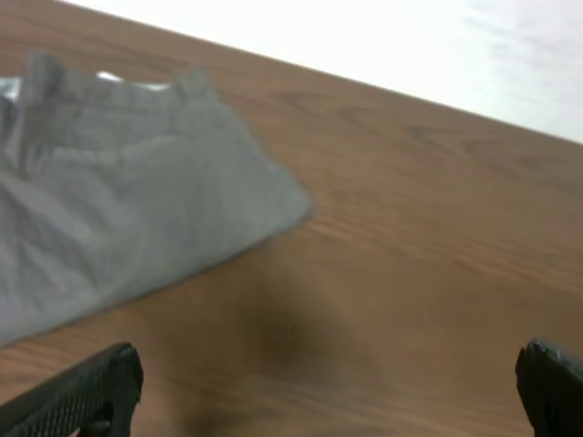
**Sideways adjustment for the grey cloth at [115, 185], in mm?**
left by 206 millimeters

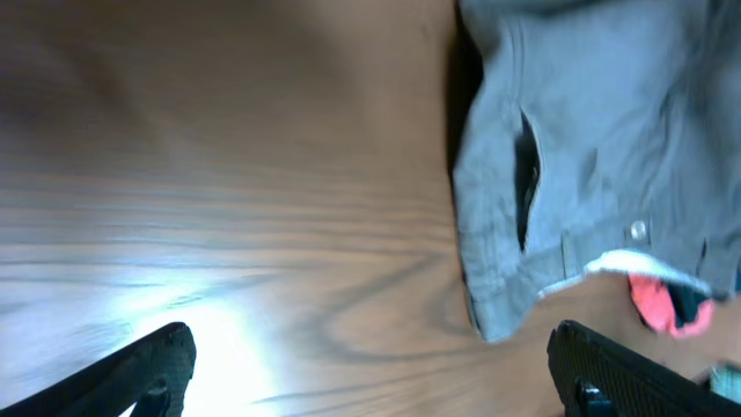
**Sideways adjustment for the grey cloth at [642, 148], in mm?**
right by 274 millimeters

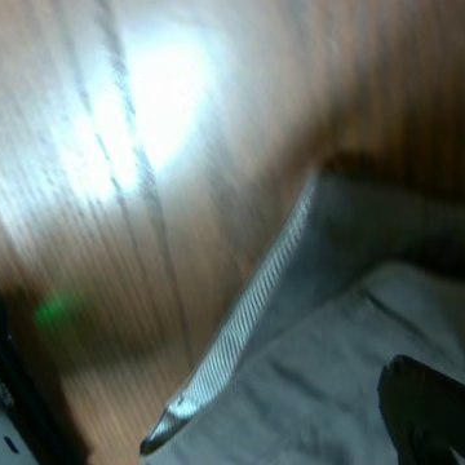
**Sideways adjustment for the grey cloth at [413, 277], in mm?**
right by 83 millimeters

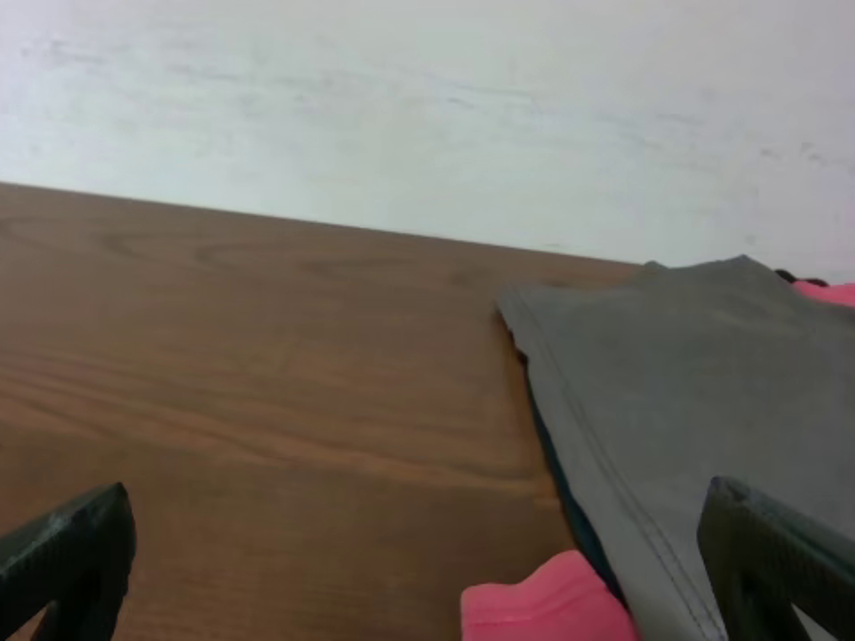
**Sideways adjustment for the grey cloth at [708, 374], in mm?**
right by 193 millimeters

